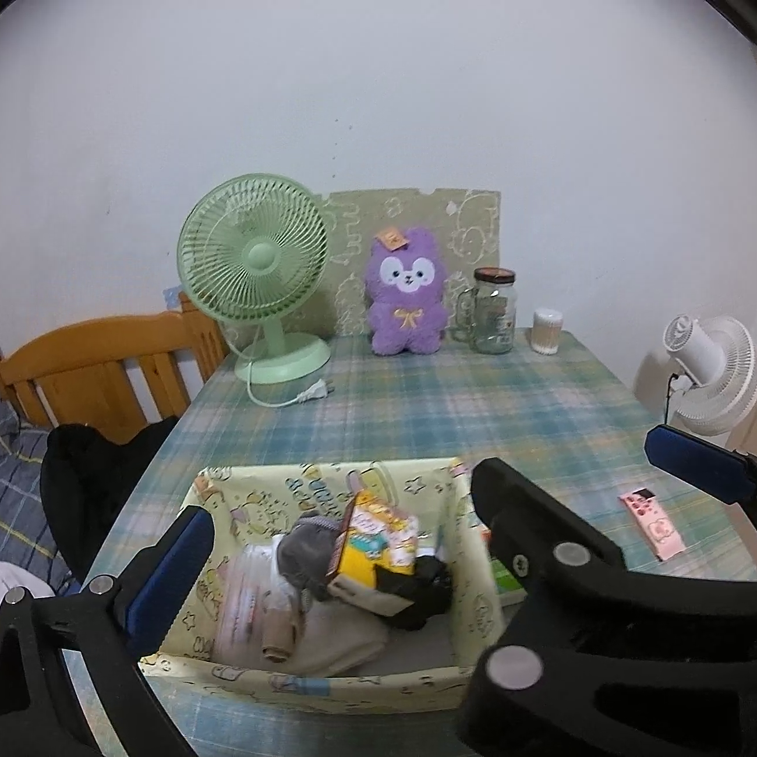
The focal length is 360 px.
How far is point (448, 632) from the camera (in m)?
0.215
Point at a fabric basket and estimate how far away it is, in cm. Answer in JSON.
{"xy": [257, 503], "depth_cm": 26.0}
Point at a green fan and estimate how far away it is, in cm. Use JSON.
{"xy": [254, 243], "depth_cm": 40.6}
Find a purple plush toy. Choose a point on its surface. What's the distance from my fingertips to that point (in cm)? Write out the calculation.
Where the fingertips would meet: at (358, 500), depth ≈ 13.1 cm
Purple plush toy: at (406, 279), depth ≈ 55.4 cm
Forward = object depth - fingertip depth = 55.4 - 13.1 = 42.3 cm
Right of the fingertips ≈ 7.6 cm
Down from the fingertips ≈ -24.2 cm
Total distance = √(forward² + right² + down²) = √(42.3² + 7.6² + (-24.2)²) = 49.3 cm
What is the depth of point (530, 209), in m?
0.542
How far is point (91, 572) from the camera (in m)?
0.265
